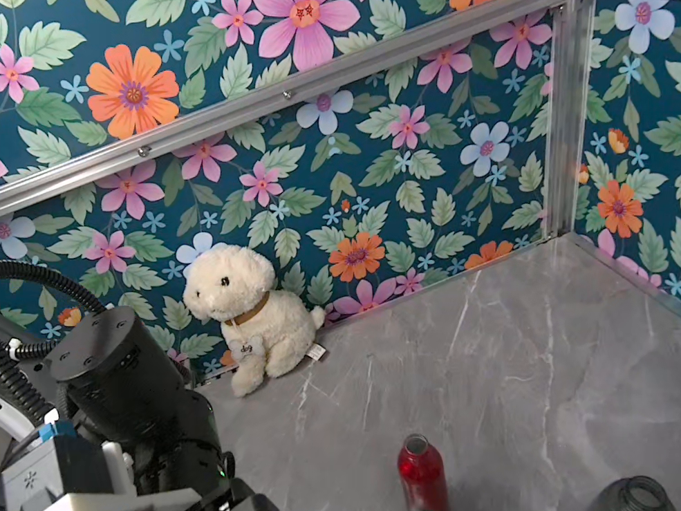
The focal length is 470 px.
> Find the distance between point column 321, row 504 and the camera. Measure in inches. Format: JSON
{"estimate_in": 23.1}
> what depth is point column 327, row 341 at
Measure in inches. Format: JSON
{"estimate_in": 31.8}
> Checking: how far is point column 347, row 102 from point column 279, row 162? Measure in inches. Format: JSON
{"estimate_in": 5.0}
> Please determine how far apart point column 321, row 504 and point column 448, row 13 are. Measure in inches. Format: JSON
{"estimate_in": 25.3}
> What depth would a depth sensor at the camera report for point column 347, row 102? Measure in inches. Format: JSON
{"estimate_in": 27.9}
